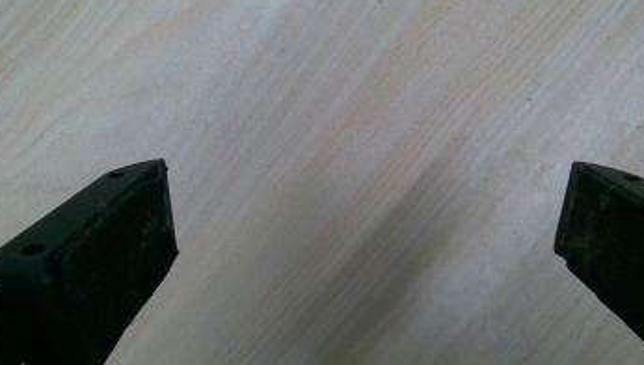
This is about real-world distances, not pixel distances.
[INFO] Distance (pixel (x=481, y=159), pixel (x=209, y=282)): 4.1 in
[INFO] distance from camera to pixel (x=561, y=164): 5.4 in
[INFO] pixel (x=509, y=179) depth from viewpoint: 5.4 in
